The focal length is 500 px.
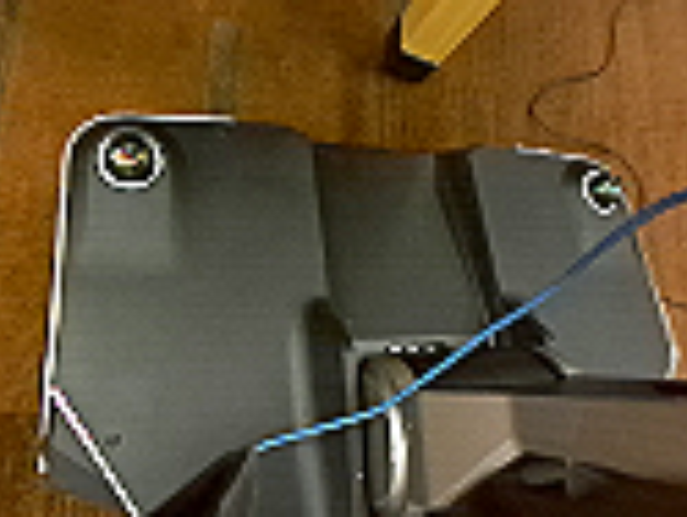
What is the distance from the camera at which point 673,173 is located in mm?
1136

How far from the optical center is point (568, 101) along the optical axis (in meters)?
1.061

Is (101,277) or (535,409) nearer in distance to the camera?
(535,409)

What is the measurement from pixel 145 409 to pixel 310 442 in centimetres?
13.5

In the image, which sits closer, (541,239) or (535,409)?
(535,409)

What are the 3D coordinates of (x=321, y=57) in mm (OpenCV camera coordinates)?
(-39, -349, 866)

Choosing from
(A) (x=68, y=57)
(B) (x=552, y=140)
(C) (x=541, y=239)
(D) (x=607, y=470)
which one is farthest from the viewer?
(B) (x=552, y=140)

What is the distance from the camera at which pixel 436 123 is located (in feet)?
3.048

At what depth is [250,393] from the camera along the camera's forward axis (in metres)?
0.414

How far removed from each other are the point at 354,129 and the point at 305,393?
0.561m

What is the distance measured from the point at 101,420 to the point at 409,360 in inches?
9.57

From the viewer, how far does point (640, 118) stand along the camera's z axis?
3.713ft

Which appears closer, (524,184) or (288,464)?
(288,464)

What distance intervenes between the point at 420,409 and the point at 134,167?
0.309m

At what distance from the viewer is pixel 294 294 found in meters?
0.442

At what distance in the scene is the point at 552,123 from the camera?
1034 mm

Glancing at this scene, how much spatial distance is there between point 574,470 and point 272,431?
0.811 feet

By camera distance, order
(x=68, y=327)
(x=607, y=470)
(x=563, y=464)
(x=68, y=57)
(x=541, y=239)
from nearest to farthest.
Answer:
(x=607, y=470)
(x=563, y=464)
(x=68, y=327)
(x=541, y=239)
(x=68, y=57)

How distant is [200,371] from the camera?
16.08 inches

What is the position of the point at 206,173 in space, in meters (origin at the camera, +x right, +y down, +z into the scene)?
(-0.127, -0.078, 0.455)

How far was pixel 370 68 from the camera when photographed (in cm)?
89.8

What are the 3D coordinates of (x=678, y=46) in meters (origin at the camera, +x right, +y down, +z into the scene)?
(0.813, -0.515, 1.235)

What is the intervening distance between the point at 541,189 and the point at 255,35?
53.2 cm
